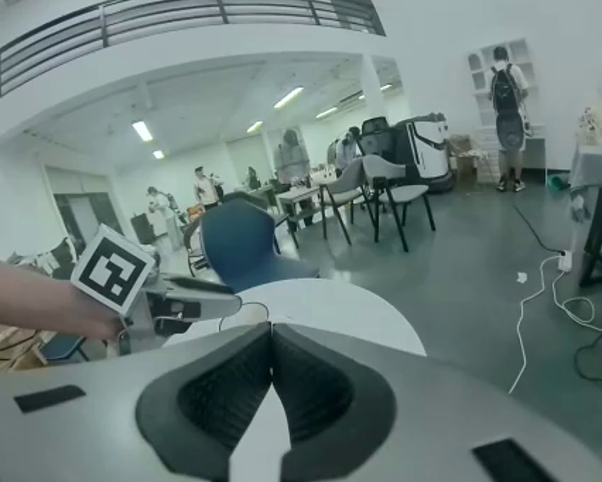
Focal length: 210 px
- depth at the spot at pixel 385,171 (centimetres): 213
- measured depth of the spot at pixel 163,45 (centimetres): 160
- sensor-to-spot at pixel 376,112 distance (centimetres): 362
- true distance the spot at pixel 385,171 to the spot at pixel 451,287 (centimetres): 129
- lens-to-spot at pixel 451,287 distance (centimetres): 143
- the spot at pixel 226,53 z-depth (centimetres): 201
